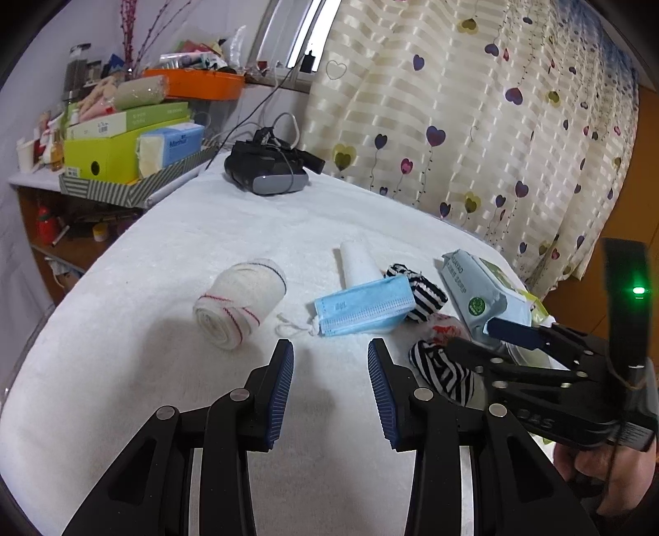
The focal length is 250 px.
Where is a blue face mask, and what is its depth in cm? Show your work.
Pixel: (371, 308)
Edge pixels: (318, 323), (413, 297)
Apparent span = sqrt((413 - 318)^2 + (323 - 297)^2) = 98 px
Real span ≈ 8.3 cm
Depth = focal length * real span / apparent span = 250 * 8.3 / 98 = 21.2 cm
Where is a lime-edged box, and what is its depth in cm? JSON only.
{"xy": [177, 110], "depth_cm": 36.3}
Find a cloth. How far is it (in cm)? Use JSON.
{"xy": [122, 349], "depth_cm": 13.8}
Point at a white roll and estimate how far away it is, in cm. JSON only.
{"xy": [246, 292], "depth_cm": 17.1}
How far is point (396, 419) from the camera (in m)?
0.070
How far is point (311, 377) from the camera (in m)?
0.182
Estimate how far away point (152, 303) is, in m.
0.178
